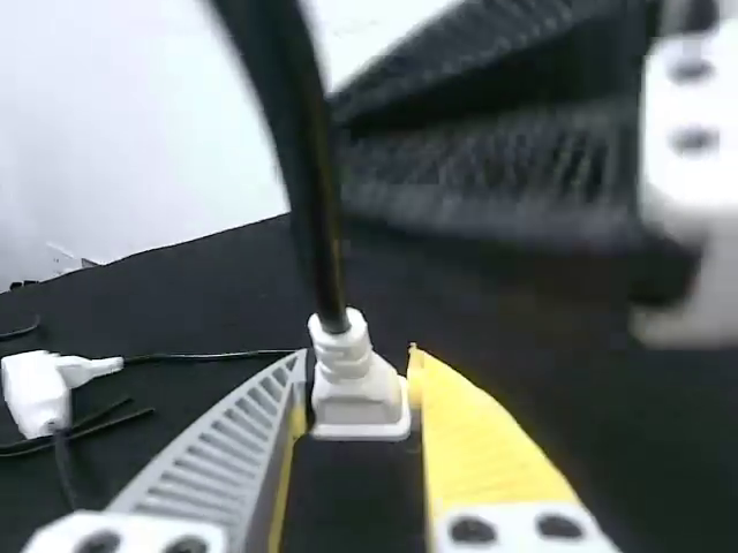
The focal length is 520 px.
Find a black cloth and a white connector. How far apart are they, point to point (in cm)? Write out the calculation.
Black cloth: pixel (637, 423), depth ~ 30.7 cm
White connector: pixel (360, 392), depth ~ 11.5 cm
Difference across the image ~ 17.4 cm
Depth difference = 30.7 - 11.5 = 19.2 cm
Distance = sqrt(difference across the image**2 + depth difference**2) = sqrt(17.4**2 + 19.2**2) = 25.9 cm
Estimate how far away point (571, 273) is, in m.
0.070
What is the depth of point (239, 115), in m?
0.824
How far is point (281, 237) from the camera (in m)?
0.567
